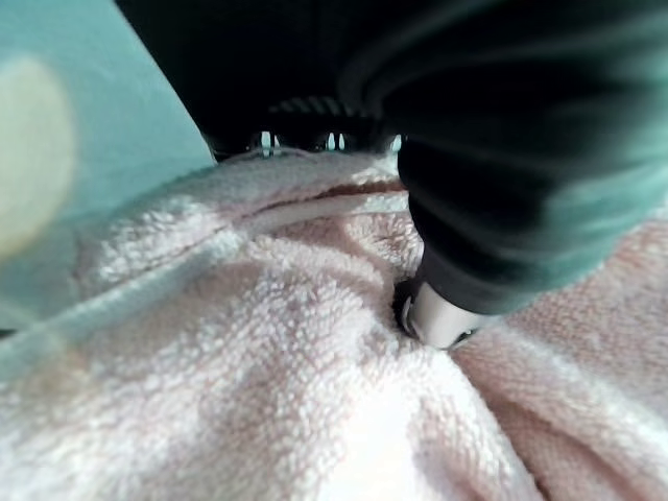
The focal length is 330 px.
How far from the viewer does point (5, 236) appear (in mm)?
116

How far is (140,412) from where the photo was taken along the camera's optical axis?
3.55 inches

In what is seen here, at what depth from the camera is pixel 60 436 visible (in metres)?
0.084

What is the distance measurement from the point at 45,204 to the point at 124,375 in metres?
0.079

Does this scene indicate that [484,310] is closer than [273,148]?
Yes

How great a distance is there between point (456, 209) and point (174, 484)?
0.097 metres

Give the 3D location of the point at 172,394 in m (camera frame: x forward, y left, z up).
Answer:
(0.092, 0.047, -0.035)

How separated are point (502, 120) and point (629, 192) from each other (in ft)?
0.080

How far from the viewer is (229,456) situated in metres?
0.084

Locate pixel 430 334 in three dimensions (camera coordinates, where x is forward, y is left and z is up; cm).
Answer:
(7.7, -2.1, -1.5)

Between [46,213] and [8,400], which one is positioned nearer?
[8,400]

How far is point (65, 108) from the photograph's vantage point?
126 mm

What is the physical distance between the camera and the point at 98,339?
0.329 ft

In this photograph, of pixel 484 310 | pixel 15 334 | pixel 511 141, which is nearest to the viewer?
pixel 511 141

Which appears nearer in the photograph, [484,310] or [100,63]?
[484,310]

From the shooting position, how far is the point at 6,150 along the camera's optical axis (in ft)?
0.385

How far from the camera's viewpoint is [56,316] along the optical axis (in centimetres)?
10.3

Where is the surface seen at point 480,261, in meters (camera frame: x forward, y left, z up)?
(0.069, -0.029, 0.002)

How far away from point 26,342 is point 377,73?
0.394 feet

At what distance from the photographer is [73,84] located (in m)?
0.124

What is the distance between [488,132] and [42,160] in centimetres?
15.6

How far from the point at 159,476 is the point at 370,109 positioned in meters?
0.105

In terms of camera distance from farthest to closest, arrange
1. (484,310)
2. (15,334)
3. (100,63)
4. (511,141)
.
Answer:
(100,63), (15,334), (484,310), (511,141)
